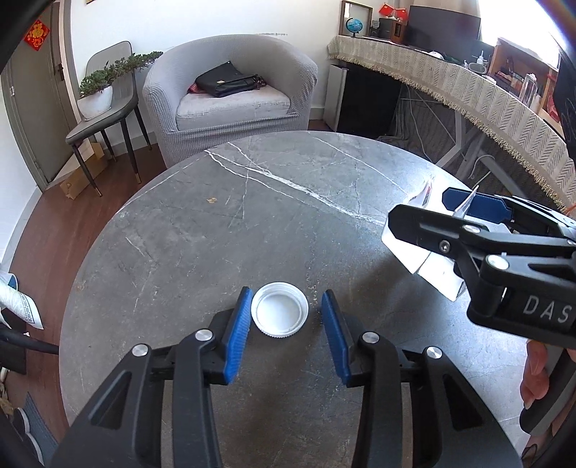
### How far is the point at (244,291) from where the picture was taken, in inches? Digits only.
4.5

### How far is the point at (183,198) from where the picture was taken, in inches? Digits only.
7.0

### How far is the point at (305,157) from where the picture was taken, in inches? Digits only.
8.8

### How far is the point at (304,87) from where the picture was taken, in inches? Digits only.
29.5

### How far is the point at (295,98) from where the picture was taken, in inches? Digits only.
31.4

